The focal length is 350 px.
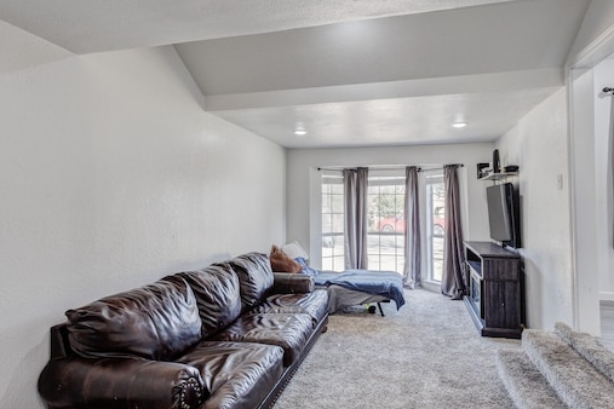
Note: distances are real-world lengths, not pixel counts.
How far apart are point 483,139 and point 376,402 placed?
3.94 meters

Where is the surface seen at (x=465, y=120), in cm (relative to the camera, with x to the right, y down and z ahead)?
(172, -91, 370)

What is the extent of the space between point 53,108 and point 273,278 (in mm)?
2496

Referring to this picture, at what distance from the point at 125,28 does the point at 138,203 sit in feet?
4.18

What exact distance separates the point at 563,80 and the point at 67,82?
3.40 m

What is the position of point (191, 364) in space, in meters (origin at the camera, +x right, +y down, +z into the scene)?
(-0.67, 0.94, 2.13)

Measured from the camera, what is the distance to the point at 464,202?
5.21m

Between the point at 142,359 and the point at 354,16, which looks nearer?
the point at 354,16

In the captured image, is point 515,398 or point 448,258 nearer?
point 515,398

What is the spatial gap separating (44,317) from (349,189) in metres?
4.50

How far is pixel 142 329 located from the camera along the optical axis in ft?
6.84

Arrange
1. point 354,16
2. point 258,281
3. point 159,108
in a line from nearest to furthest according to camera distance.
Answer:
point 354,16 → point 159,108 → point 258,281

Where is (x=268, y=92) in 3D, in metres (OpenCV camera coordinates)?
(-0.35, -1.03, 3.25)

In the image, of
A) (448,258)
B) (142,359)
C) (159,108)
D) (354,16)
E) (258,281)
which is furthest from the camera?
(448,258)

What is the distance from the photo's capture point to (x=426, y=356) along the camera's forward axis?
312 centimetres

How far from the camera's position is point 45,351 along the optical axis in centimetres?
197

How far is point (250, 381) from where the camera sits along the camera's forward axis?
1.95 metres

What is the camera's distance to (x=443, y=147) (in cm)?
525

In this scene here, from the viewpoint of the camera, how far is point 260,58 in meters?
3.02

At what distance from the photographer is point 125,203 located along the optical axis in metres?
2.51

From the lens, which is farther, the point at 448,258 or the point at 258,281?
the point at 448,258

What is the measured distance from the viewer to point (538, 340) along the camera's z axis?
2410 mm

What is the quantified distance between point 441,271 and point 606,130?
2825 millimetres
